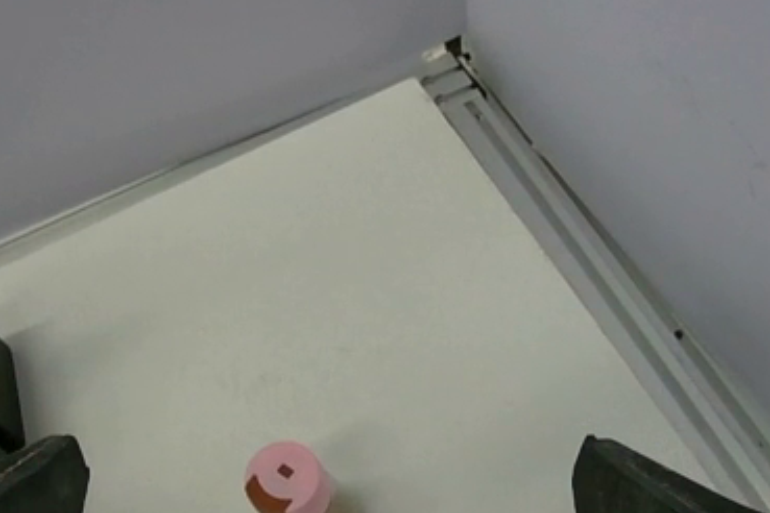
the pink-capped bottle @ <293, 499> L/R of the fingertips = left
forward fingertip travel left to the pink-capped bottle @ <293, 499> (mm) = 162
